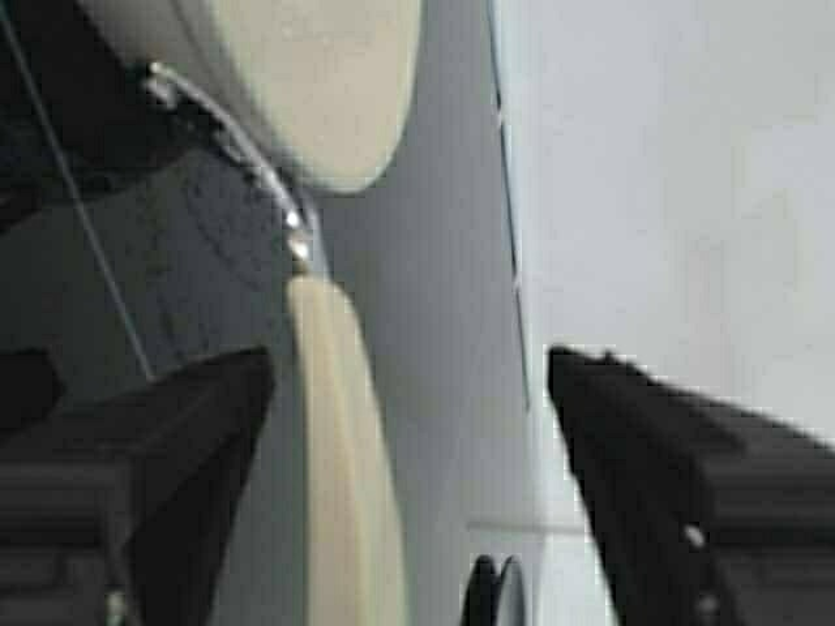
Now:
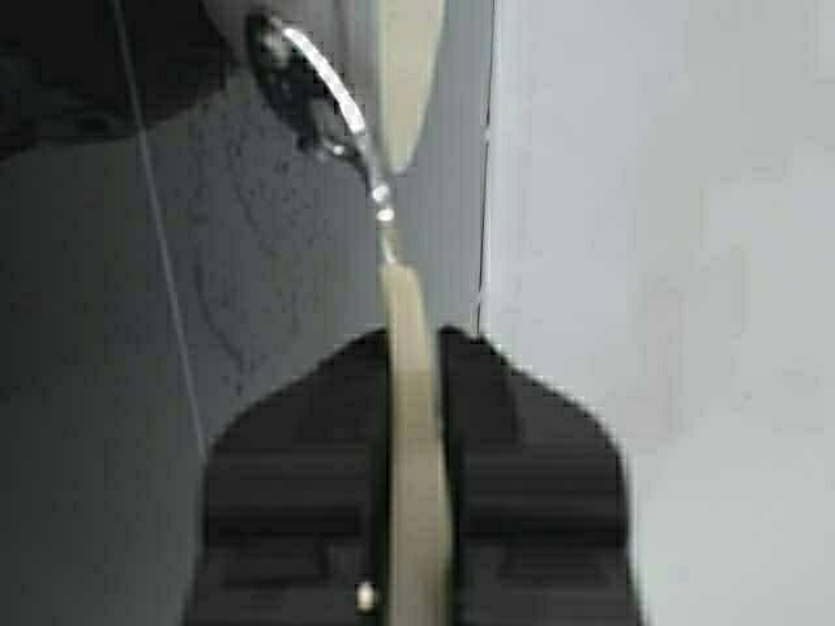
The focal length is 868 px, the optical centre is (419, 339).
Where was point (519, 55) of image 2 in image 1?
[524, 32]
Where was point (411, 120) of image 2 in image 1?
[375, 131]
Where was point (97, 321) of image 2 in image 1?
[53, 392]
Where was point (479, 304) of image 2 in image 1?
[518, 289]
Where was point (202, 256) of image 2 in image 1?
[171, 304]
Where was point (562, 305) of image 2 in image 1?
[604, 278]
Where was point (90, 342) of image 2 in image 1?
[48, 414]
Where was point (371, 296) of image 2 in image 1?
[382, 306]
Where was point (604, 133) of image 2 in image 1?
[622, 98]
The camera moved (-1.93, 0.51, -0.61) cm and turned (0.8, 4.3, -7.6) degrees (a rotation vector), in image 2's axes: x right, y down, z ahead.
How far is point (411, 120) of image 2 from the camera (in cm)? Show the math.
In image 1: (375, 131)
Lens distortion: small
Corrected for the turn = (375, 131) rotated by (-0.8, -4.3, 7.6) degrees = (337, 134)
Parallax in x = 337 − 411 = -74 px
Pixels from centre = 337 − 419 = -82 px
Depth = (focal length × move right − pixels from centre × move ahead) / parallax = (868 × (-1.93) − (-82) × (-0.61)) / (-74) = (-1675.24 − 50.02) / (-74) = -1725.26 / (-74) = 23.3 cm
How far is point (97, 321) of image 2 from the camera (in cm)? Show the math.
In image 1: (53, 392)
Lens distortion: small
Corrected for the turn = (53, 392) rotated by (-0.8, -4.3, 7.6) degrees = (-31, 351)
Parallax in x = -31 − 97 = -128 px
Pixels from centre = -31 − 419 = -450 px
Depth = (focal length × move right − pixels from centre × move ahead) / parallax = (868 × (-1.93) − (-450) × (-0.61)) / (-128) = (-1675.24 − 274.5) / (-128) = -1949.74 / (-128) = 15.2 cm
